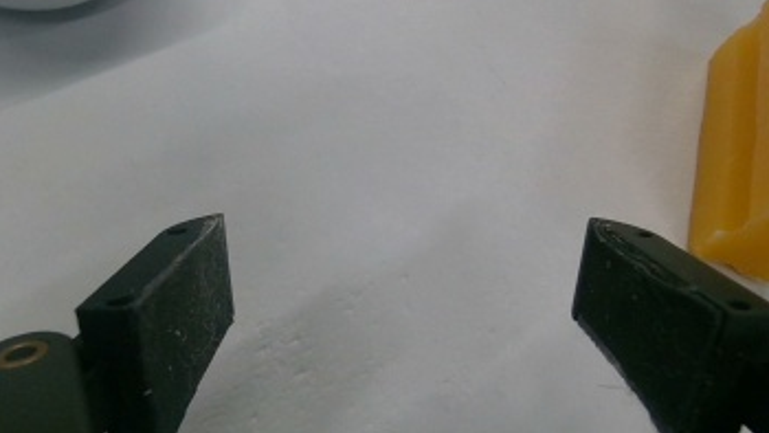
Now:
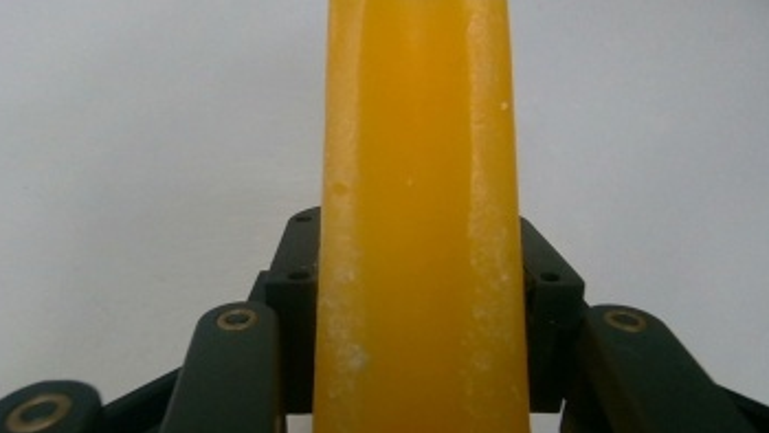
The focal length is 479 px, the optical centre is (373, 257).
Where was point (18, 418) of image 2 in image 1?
on the gripper
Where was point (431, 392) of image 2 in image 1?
out of view
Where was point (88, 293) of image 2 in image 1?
[485, 63]
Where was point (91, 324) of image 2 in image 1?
[485, 82]
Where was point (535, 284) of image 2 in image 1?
on the gripper
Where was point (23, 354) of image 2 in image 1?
[432, 84]
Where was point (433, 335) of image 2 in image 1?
out of view
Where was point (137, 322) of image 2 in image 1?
[520, 93]
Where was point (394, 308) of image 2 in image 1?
out of view
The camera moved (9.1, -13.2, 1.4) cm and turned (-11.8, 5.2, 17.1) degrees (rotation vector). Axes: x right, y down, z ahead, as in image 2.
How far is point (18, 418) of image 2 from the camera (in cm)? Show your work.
Match in image 1: it moves with the camera, so can't triangulate
Depth by eye ≈ 5.7 cm
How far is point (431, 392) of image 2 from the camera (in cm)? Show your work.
Match in image 1: out of view, so can't triangulate
Depth by eye ≈ 6.9 cm
